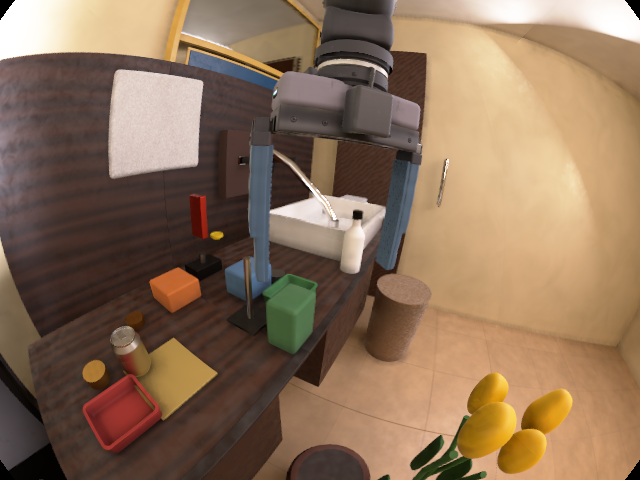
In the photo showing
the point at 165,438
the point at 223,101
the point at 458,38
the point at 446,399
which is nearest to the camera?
the point at 165,438

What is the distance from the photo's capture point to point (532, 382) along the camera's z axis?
3.377 feet

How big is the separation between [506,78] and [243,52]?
1984mm

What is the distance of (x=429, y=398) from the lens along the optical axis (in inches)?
43.67

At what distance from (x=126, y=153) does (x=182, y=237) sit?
460mm

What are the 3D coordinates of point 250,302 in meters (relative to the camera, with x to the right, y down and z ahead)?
(-0.162, 0.145, 0.515)

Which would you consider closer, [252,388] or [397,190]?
[397,190]

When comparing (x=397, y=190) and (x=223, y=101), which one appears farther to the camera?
(x=223, y=101)

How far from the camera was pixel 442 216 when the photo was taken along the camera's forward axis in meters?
1.771

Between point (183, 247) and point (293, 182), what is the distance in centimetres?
97.7

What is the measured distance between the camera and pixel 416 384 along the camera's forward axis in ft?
4.018

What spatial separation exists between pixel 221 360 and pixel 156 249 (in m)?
0.666

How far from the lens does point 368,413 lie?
3.416 ft

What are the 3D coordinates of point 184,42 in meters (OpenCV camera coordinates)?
(-0.634, -0.924, 0.683)

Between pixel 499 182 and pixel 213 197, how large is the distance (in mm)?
2032

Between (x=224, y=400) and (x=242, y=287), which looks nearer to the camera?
(x=224, y=400)

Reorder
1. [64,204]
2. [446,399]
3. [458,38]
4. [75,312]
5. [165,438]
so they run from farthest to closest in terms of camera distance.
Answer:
[458,38], [446,399], [75,312], [64,204], [165,438]

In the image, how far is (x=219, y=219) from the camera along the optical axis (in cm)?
112.7

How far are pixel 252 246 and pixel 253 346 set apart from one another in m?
0.552

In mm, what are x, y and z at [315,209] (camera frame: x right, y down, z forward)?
(-27, -183, 1399)

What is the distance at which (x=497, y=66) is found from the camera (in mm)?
1139

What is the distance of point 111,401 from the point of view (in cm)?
22.8

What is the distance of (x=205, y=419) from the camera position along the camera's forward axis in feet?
0.903
